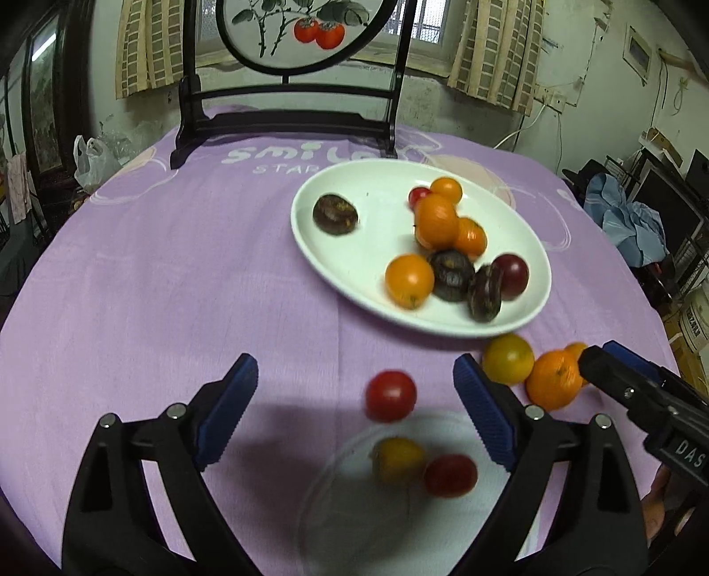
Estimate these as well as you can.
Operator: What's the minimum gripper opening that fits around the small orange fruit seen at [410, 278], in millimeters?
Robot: 36 mm
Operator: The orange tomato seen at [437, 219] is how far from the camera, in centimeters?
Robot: 20.1 cm
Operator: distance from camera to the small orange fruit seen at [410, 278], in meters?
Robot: 0.179 m
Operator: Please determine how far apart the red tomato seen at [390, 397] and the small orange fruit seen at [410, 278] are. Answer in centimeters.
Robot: 7.9 cm
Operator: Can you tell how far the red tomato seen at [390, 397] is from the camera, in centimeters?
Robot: 13.7 cm
